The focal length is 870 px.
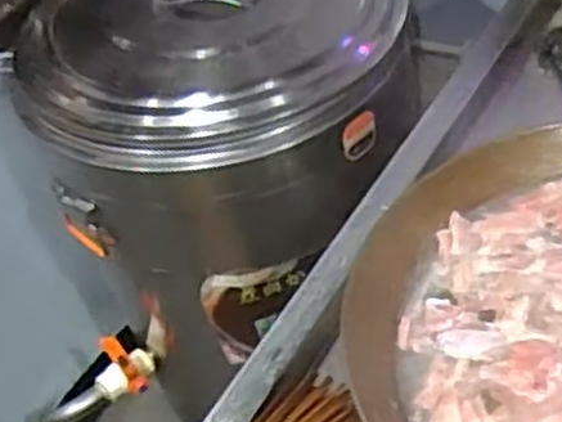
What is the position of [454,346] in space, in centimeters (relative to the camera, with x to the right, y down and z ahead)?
(14.4, 11.3, 71.3)

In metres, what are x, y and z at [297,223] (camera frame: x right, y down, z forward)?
(0.026, 0.018, 1.264)

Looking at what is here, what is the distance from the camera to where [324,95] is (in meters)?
1.212

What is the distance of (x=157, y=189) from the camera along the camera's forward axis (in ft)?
4.671

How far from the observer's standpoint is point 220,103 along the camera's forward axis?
4.125 ft

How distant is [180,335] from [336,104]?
740 millimetres

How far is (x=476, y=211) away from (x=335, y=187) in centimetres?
42.6

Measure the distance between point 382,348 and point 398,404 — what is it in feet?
0.173

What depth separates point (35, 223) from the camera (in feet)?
5.260

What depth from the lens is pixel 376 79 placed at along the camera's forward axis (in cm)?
120.3

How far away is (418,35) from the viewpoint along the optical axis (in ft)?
5.122

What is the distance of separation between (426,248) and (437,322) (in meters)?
0.090

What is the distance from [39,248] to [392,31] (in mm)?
773

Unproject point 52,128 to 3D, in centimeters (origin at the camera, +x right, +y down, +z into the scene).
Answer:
(-28.6, -10.2, 121.3)

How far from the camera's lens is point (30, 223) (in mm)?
1593

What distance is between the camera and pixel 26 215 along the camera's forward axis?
158.0 cm

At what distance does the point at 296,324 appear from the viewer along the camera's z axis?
0.843m
